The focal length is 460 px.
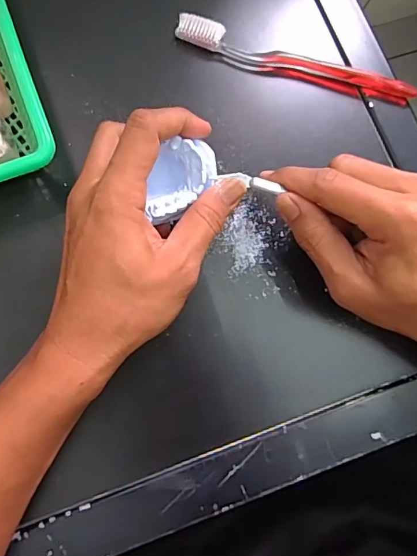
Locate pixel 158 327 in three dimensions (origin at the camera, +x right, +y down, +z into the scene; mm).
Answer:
(-28, 27, 266)

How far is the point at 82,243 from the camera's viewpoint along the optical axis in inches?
9.92

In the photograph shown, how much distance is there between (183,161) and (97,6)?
228mm

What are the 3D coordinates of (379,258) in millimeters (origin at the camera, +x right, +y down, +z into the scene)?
(97, -13, 277)

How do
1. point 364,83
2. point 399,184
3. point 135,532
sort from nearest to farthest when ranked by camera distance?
point 399,184, point 135,532, point 364,83

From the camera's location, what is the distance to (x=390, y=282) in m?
0.272

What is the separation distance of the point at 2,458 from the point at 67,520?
0.091 meters

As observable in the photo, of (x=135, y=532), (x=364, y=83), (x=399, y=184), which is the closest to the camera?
(x=399, y=184)

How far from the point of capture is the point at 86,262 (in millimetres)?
250

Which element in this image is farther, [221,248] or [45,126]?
[221,248]

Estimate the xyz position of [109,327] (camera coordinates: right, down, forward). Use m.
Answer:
(-0.053, 0.025, 0.249)

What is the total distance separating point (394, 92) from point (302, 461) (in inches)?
10.87

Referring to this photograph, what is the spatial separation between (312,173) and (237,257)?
3.39 inches

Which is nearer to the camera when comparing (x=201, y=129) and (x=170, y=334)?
(x=201, y=129)

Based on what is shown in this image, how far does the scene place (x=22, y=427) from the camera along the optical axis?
242 mm

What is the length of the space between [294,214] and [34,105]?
17.6cm

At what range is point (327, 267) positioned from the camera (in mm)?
288

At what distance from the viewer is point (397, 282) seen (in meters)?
0.270

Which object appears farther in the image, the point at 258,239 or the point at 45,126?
the point at 258,239

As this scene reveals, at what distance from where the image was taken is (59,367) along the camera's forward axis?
24.8 cm

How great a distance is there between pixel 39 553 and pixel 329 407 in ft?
0.666

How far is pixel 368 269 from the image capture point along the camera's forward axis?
28.6cm

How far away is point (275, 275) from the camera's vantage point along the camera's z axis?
1.116 feet
